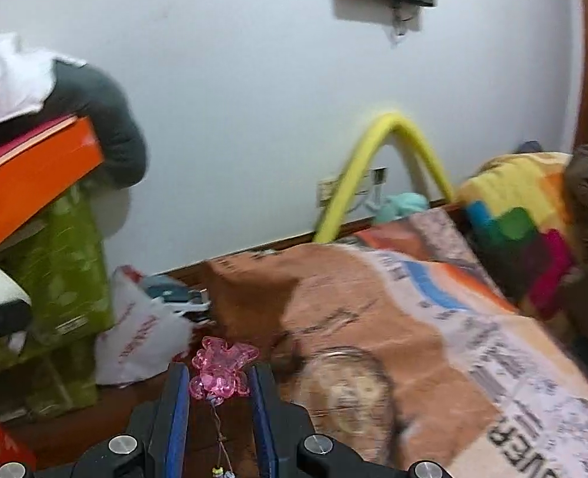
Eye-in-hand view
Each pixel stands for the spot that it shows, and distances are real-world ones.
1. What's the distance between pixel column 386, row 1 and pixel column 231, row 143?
around 78.5 centimetres
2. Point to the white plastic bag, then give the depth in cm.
column 136, row 339, 84.3 centimetres
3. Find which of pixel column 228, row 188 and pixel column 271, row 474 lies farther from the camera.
pixel column 228, row 188
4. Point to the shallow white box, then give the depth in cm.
This image doesn't seem to have a shallow white box in it.
